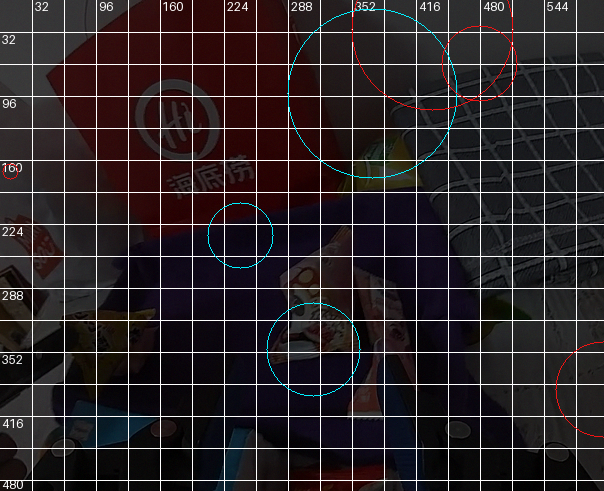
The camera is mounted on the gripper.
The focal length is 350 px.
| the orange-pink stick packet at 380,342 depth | 19.2 cm |
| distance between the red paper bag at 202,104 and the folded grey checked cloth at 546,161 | 30.5 cm |
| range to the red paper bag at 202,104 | 27.3 cm |
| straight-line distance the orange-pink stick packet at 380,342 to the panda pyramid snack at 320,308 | 4.0 cm |
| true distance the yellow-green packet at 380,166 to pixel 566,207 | 17.3 cm |
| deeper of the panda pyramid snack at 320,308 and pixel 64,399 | Pixel 64,399 |
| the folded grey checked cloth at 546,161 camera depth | 24.8 cm |
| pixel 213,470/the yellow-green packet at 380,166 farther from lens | The yellow-green packet at 380,166 |
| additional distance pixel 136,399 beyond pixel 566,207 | 3.7 cm |
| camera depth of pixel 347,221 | 31.4 cm |
